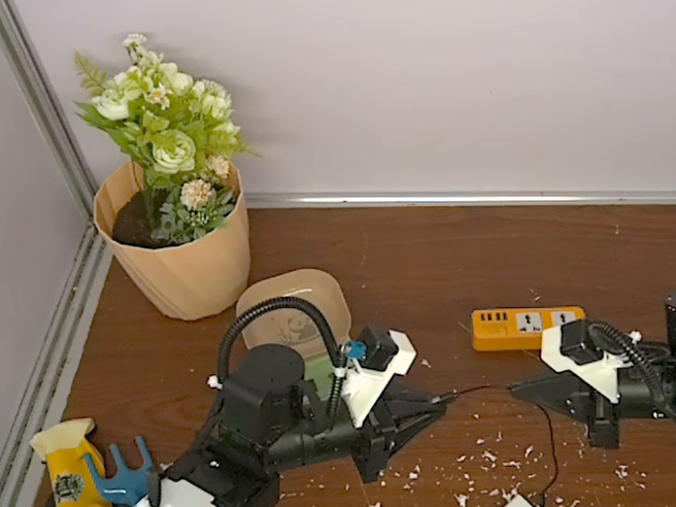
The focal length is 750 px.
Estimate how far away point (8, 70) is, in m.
1.027
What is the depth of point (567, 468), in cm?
93.9
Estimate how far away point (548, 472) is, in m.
0.935
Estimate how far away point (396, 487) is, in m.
0.925
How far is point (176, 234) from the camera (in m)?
1.002
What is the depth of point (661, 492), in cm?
91.7
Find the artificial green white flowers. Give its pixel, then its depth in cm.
(181, 136), 92.7 cm
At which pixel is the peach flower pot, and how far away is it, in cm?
(206, 278), 98.8 cm
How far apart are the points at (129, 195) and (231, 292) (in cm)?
20.4
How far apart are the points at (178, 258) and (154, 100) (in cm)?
19.7
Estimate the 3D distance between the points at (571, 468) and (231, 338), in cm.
52.1
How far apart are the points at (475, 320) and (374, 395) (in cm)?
38.7
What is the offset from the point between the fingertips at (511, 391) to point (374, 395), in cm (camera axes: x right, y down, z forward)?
-13.5, -0.7, -6.4
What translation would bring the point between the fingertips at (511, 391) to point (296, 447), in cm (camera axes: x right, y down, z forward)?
-20.7, 4.1, -6.8
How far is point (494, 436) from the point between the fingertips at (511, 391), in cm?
23.5
